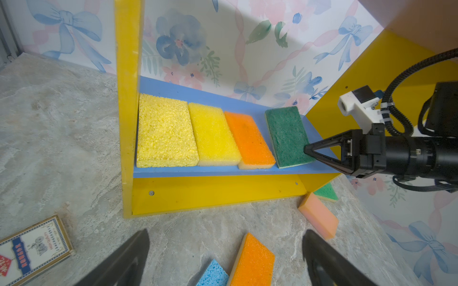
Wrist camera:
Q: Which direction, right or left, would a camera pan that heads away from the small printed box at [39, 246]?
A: Right
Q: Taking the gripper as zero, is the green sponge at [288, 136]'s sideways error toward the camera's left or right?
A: Right
